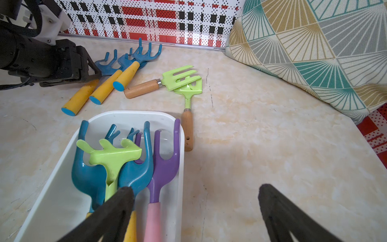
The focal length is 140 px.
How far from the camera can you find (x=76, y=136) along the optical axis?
0.659 ft

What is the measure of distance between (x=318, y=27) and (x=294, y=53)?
5.6 cm

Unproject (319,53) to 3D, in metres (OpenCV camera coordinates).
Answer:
(0.256, -0.126, 0.278)

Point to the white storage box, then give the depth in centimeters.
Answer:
(130, 113), 23.0 centimeters

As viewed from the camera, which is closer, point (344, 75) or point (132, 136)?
point (132, 136)

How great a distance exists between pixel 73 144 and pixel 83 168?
0.041 m

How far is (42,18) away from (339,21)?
0.518 m

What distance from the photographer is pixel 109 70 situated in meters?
0.373

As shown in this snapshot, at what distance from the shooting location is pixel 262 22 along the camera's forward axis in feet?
1.047

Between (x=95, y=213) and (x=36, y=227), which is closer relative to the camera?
(x=95, y=213)

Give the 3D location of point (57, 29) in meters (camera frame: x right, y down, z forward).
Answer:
(-0.257, -0.157, 0.254)

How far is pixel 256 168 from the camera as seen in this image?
25.5 centimetres

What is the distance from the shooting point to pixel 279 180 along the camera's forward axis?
0.807 feet

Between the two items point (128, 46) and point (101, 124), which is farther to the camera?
point (128, 46)

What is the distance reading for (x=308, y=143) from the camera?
0.293 metres

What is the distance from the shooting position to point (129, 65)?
1.268ft

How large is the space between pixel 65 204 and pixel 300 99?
517mm

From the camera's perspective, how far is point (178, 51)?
466 millimetres
